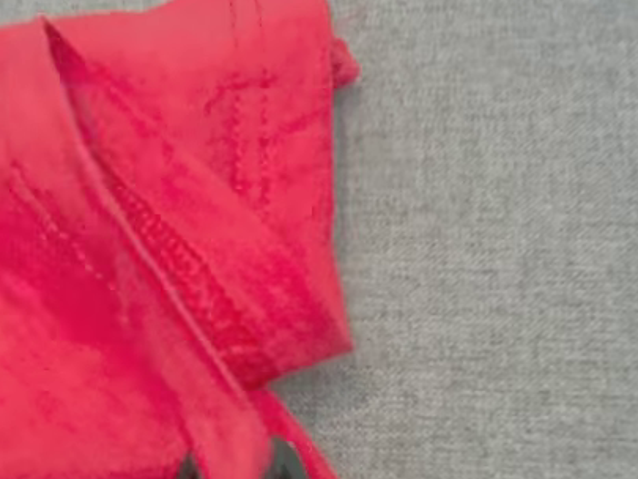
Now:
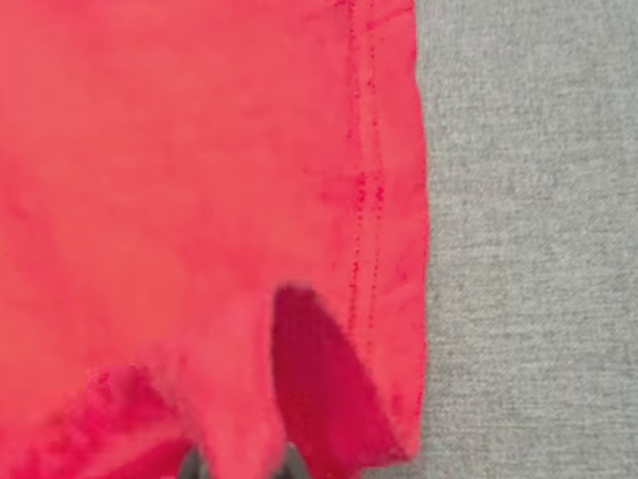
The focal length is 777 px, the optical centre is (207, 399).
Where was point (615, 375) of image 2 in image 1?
out of view
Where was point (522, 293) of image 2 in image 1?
out of view
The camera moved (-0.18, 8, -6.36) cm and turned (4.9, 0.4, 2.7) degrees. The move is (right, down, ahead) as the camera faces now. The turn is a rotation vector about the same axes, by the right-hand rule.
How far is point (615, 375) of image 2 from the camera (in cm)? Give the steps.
In image 1: out of view, so can't triangulate
Depth ≈ 17.3 cm
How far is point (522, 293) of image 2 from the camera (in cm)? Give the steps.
In image 1: out of view, so can't triangulate
Depth ≈ 18.3 cm
